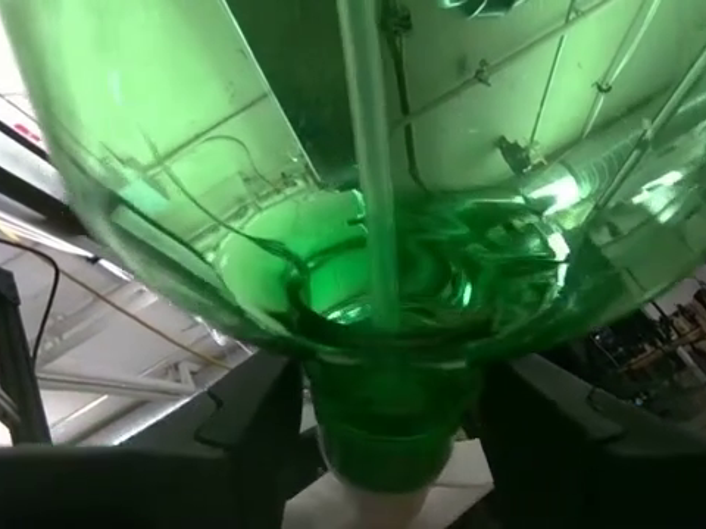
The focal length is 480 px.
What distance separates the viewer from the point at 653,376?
5.21 metres

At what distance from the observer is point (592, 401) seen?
7.1 cm

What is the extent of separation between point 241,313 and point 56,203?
1457 millimetres

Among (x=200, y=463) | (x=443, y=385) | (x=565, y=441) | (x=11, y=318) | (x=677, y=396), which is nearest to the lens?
(x=200, y=463)

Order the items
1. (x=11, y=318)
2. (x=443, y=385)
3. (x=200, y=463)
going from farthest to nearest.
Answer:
(x=11, y=318) > (x=443, y=385) > (x=200, y=463)

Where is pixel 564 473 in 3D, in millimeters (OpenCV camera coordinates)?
(30, 30, 69)

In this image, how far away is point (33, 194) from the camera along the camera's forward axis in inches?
48.41

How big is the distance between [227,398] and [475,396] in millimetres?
49

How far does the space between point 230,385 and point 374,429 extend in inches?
1.31

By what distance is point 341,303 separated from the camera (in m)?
0.09

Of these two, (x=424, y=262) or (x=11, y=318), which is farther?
(x=11, y=318)

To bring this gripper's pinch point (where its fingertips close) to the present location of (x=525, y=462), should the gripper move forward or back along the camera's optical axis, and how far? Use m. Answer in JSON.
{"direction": "back", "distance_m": 0.030}

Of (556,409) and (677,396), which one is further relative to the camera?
(677,396)

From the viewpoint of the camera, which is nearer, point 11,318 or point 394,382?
point 394,382

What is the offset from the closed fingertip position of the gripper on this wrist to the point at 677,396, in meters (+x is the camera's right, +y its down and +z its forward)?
(3.364, 1.351, 4.865)

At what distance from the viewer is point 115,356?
12.476 feet

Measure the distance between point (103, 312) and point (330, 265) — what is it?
11.684 ft

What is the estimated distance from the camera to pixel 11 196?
47.42 inches

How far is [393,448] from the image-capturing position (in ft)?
0.31

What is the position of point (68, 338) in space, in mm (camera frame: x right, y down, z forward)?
(-1919, 501, 3136)

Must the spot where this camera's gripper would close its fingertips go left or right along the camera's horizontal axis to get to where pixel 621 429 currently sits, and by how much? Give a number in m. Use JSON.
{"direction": "right", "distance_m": 0.028}

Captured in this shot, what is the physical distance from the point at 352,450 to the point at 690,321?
5926 mm

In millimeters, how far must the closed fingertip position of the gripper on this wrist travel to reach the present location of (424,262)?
33

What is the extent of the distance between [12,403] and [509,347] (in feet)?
2.46

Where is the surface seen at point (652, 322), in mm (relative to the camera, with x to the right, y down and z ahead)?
(3257, 634, 5214)

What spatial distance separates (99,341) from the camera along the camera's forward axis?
11.451 ft

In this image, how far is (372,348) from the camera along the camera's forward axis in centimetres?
8.2
